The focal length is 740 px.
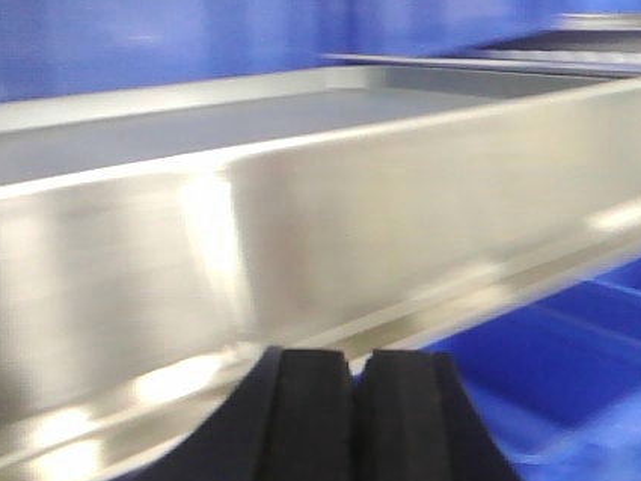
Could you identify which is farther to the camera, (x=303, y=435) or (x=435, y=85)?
(x=435, y=85)

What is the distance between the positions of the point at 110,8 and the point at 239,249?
12.79 inches

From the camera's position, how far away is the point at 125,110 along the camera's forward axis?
1.655 ft

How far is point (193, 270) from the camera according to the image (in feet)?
0.71

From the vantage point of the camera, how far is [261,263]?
0.24 m

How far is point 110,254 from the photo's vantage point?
8.02 inches

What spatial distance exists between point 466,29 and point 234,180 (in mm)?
587

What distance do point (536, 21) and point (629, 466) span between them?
1.726 feet

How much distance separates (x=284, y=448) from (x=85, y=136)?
378mm

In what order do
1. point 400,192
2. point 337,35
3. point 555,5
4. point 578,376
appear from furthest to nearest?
point 578,376, point 555,5, point 337,35, point 400,192

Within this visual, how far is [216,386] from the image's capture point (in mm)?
234

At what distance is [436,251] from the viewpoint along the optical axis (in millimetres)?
294

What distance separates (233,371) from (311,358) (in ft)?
0.42

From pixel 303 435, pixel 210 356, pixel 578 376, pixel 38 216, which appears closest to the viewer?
pixel 303 435

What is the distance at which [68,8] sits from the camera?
1.566 ft

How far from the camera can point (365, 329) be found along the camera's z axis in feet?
0.90

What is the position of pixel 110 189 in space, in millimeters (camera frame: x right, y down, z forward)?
(-56, -14, 203)

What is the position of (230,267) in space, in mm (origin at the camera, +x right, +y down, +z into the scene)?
(-28, 8, 229)

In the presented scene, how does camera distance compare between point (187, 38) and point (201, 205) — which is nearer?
point (201, 205)

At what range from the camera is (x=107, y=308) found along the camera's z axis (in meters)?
0.20

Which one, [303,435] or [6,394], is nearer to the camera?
[303,435]

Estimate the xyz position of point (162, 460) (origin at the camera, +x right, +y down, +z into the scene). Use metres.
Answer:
(-0.017, 0.024, 0.083)

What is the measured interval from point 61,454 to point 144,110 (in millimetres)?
334
